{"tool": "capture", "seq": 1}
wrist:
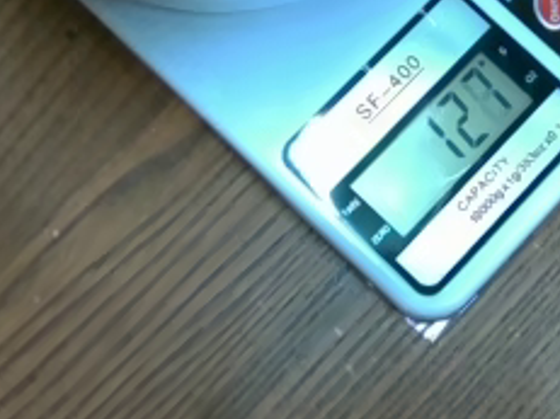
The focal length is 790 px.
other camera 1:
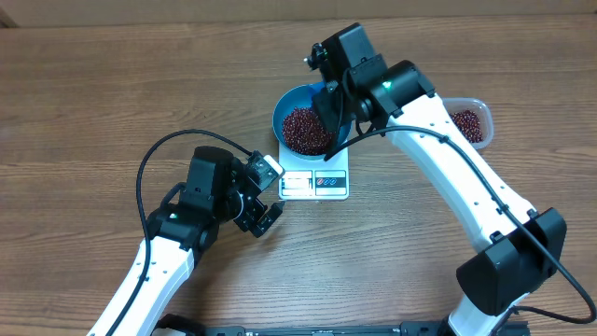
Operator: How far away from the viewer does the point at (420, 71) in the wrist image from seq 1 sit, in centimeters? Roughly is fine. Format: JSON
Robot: {"result_cm": 21}
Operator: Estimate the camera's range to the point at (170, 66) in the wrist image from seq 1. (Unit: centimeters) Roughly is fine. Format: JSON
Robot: {"result_cm": 22}
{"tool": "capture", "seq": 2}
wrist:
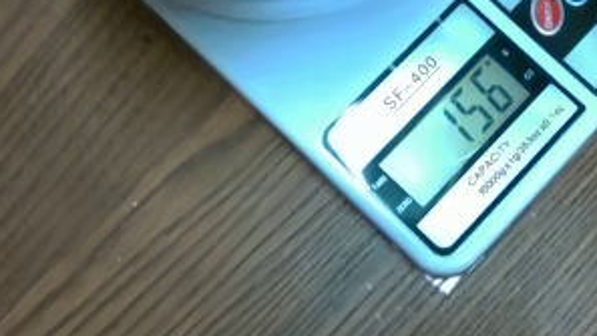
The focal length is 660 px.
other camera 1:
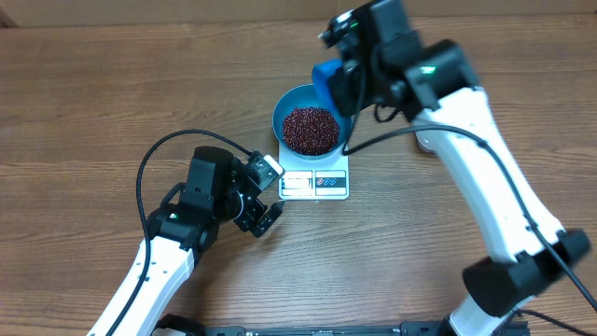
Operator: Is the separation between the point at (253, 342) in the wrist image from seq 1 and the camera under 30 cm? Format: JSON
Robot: {"result": true}
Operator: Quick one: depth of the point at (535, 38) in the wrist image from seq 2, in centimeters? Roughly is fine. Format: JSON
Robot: {"result_cm": 21}
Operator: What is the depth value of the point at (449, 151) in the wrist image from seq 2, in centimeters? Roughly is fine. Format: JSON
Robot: {"result_cm": 20}
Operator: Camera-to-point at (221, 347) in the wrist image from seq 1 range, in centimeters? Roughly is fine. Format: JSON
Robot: {"result_cm": 22}
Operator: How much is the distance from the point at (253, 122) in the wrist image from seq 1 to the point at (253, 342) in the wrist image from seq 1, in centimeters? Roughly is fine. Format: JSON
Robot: {"result_cm": 6}
